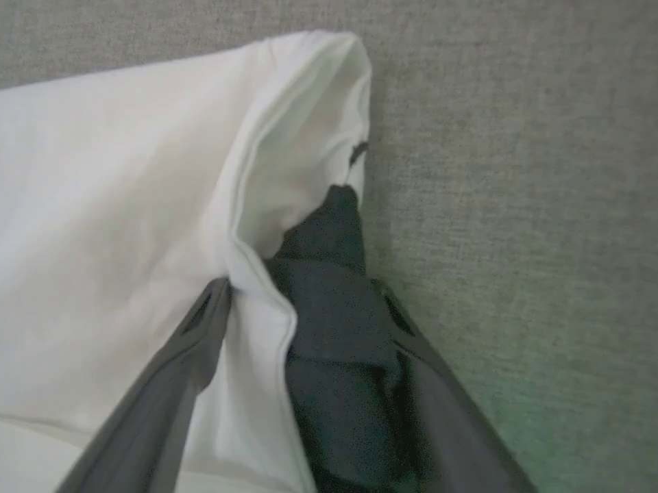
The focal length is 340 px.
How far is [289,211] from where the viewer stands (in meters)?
0.09

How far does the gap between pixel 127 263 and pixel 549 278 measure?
4.72 inches

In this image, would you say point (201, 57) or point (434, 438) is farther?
point (201, 57)

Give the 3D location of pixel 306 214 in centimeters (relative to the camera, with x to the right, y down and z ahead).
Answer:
(-0.7, -0.9, 9.2)

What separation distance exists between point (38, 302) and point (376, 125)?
0.404 ft

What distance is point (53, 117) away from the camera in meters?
0.11

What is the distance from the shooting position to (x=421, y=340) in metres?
0.08

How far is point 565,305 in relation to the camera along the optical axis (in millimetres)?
86

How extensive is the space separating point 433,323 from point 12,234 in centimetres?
14.6

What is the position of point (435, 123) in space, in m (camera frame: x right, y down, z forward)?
(0.028, -0.032, 0.091)

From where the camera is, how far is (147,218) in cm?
10.1

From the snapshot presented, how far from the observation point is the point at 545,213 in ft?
0.28

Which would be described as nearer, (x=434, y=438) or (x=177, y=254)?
(x=434, y=438)

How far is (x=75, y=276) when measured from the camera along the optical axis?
104 mm

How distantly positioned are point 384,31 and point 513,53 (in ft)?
0.11

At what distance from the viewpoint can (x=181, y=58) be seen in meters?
0.10

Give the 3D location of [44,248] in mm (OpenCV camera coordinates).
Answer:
(-96, 1, 104)

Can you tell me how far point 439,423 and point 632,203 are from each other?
0.229ft

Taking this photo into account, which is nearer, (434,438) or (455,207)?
(434,438)

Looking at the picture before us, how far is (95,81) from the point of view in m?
0.11

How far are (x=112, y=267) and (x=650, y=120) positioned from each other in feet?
0.50
